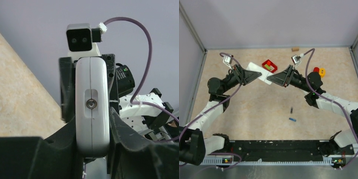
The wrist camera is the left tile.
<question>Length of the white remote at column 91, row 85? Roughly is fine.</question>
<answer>2 in</answer>
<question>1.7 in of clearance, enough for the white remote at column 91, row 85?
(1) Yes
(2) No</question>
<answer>(1) Yes</answer>
